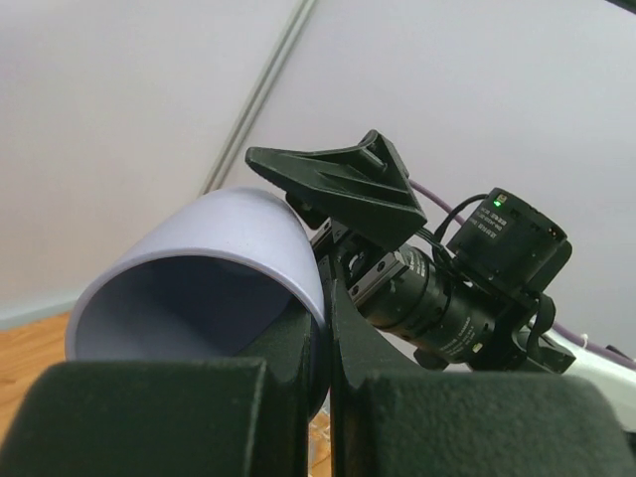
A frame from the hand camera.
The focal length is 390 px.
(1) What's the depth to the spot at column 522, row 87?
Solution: About 69.8 cm
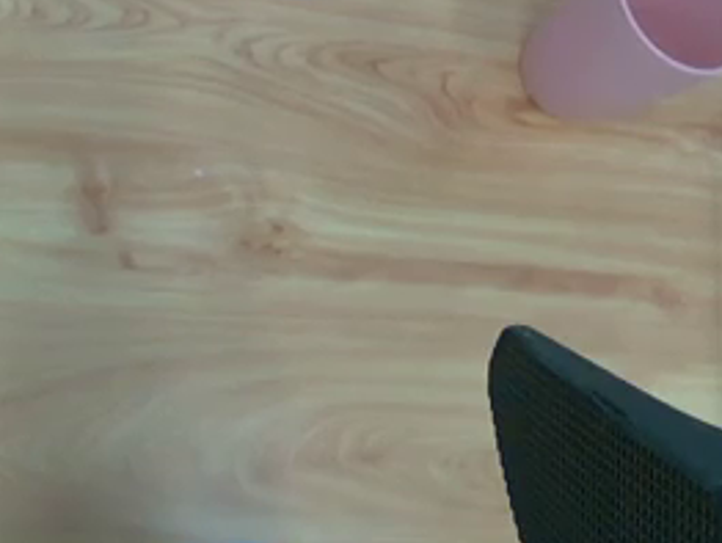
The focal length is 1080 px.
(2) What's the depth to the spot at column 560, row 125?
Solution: About 61.6 cm
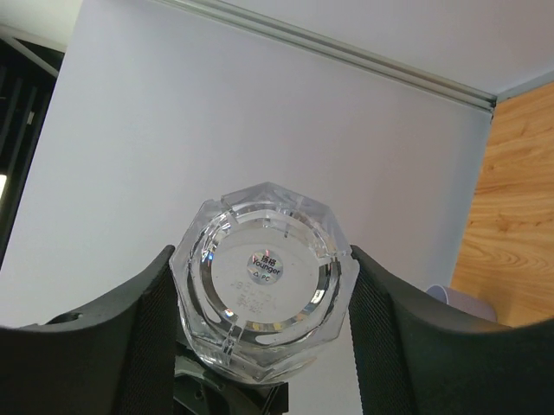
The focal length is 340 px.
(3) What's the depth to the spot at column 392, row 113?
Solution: About 78.1 cm
